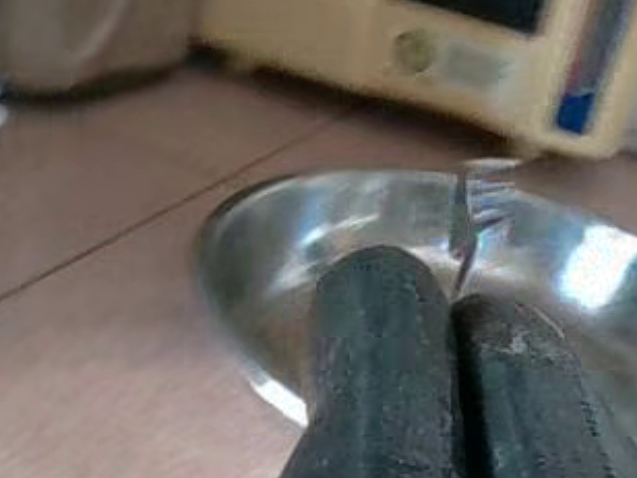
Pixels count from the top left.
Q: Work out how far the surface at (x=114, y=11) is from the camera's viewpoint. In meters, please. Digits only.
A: 0.354
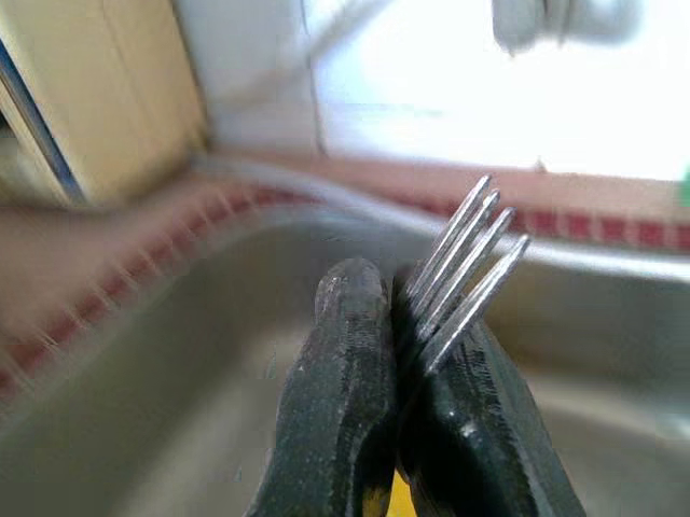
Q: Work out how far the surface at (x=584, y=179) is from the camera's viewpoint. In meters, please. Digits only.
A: 0.322
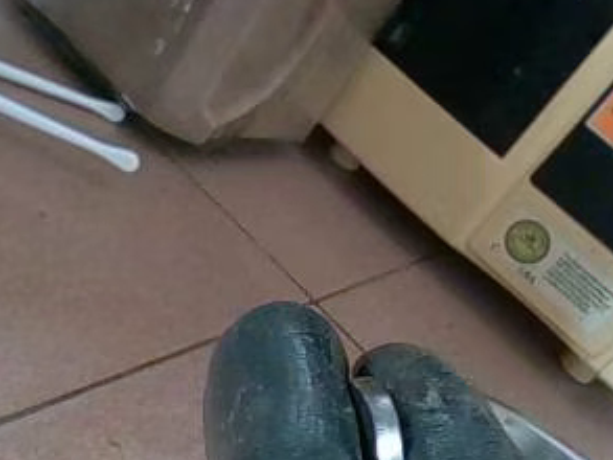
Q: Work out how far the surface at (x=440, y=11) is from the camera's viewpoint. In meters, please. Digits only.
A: 0.376
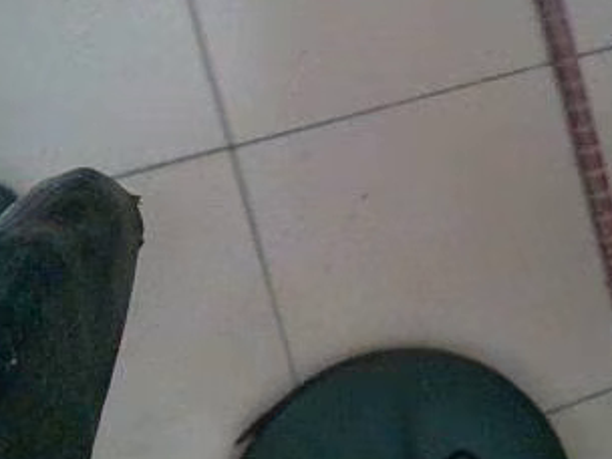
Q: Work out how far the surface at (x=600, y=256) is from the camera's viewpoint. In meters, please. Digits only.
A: 0.774
